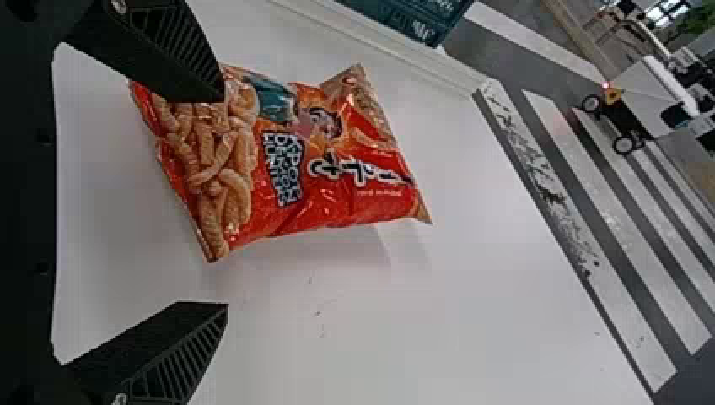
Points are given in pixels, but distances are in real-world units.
**Question:** Compute the norm of the vector from the spot at pixel (457, 31) to the spot at pixel (400, 223). Reply in plain English.
**Answer:** ~3.151 m

**Question:** Any idea how far the spot at pixel (262, 90) is from the spot at pixel (594, 265)? Reply in plain English.
**Answer:** They're about 2.462 m apart.

**Question:** Distance of the spot at pixel (457, 31) from the lens? Reply in plain English.
**Answer:** Its depth is about 3.053 m.

**Question:** Between the spot at pixel (262, 90) and the spot at pixel (400, 223), which is nearer the lens? Reply in plain English.
**Answer:** The spot at pixel (262, 90) is closest.

**Question:** How far back from the lens is the spot at pixel (594, 265)? Reply in plain English.
**Answer:** That's 2.185 m.

**Question:** Is the gap between the camera and the spot at pixel (73, 238) smaller than 0.33 m? (yes/no)
**Answer:** yes

**Question:** How far back from the lens is the spot at pixel (678, 316)? Reply in plain English.
**Answer:** Depth: 2.466 m.

**Question:** Camera distance of the spot at pixel (373, 140)? Reply in plain English.
**Answer:** About 0.314 m from the camera.

